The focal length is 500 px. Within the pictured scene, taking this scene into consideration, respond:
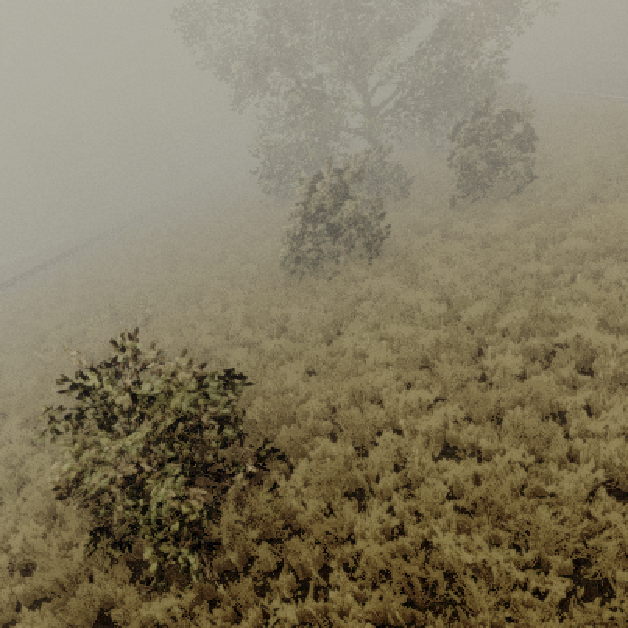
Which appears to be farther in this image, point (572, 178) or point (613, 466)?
point (572, 178)

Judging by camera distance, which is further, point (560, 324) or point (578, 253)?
point (578, 253)

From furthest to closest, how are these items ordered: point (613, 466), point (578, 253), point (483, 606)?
point (578, 253) > point (613, 466) > point (483, 606)

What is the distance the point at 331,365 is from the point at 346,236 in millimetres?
6167

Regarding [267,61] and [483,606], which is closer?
[483,606]

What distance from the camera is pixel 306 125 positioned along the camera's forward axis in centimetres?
2266

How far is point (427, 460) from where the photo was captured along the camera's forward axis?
268 inches

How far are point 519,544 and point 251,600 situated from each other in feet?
9.85

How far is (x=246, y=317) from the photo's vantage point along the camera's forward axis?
13907 millimetres

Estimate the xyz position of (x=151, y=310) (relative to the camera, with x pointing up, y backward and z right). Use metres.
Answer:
(0.08, -17.14, -5.73)

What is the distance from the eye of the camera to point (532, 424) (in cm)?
674

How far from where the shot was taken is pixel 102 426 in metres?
6.04

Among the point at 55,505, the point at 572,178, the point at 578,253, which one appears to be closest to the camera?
the point at 55,505

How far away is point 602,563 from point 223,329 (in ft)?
32.4

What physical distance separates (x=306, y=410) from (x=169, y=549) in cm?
410

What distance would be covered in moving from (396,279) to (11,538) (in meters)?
10.3

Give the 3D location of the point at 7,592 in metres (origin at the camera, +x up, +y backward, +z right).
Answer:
(-3.86, -5.99, -4.25)

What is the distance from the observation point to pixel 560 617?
15.1ft

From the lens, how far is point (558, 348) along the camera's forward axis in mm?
8847

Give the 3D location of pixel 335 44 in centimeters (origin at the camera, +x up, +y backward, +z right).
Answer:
(1084, -2245, 70)

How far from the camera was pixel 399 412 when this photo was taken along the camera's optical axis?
7.94 meters
